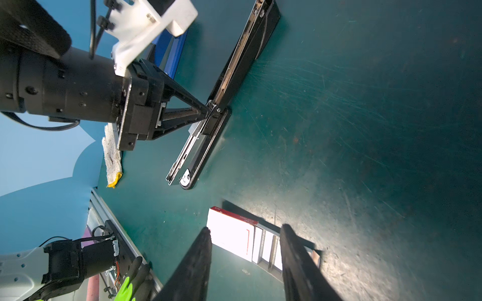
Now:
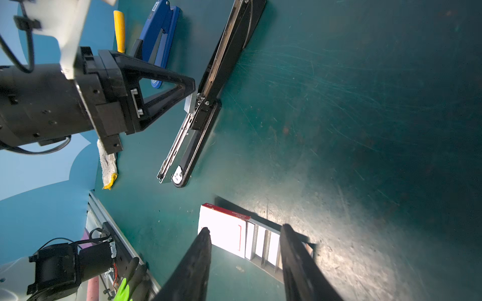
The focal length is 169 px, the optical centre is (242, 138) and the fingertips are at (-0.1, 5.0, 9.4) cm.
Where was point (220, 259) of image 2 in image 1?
[226, 261]
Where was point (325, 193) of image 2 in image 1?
[333, 203]
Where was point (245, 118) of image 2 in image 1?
[255, 126]
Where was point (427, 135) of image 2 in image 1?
[432, 153]
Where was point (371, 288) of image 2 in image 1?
[375, 295]
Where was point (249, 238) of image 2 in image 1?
[256, 242]
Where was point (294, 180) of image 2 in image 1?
[302, 189]
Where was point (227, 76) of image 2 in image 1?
[238, 85]
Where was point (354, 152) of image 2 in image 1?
[362, 165]
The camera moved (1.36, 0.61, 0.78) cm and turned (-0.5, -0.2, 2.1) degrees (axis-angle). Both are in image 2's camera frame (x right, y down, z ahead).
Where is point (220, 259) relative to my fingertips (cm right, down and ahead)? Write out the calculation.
In image 1: (226, 261)
Lens distortion: small
Without the rotation = (226, 261) rotated by (0.5, 0.2, -2.1) degrees = (231, 259)
Disparity in x = 231 - 220 = 11 px
Pixels from centre = 231 - 242 = -11 px
Depth = (focal length × move right - pixels from centre × move ahead) / disparity = (169 × 1.36 - (-11) × 0.78) / 11 = (229.84 - (-8.58)) / 11 = 238.42 / 11 = 21.7 cm
Right of the camera ≈ -2.8 cm
Down from the camera ≈ 14.6 cm
From the fingertips = (right, down, depth) - fingertips = (-2.8, 14.6, 21.7) - (-0.1, 5.0, 9.4) = (-2.7, 9.6, 12.3) cm
Between the fingers? no
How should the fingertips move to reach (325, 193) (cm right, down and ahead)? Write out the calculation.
In image 1: (333, 203)
Lens distortion: small
Without the rotation = (333, 203) rotated by (0.5, 0.2, -2.1) degrees = (336, 198)
Disparity in x = 336 - 325 = 11 px
Pixels from centre = 336 - 242 = 94 px
Depth = (focal length × move right - pixels from centre × move ahead) / disparity = (169 × 1.36 - 94 × 0.78) / 11 = (229.84 - 73.32) / 11 = 156.52 / 11 = 14.2 cm
Right of the camera ≈ 7.0 cm
Down from the camera ≈ 4.4 cm
From the fingertips = (right, down, depth) - fingertips = (7.0, 4.4, 14.2) - (-0.1, 5.0, 9.4) = (7.1, -0.6, 4.8) cm
Between the fingers? no
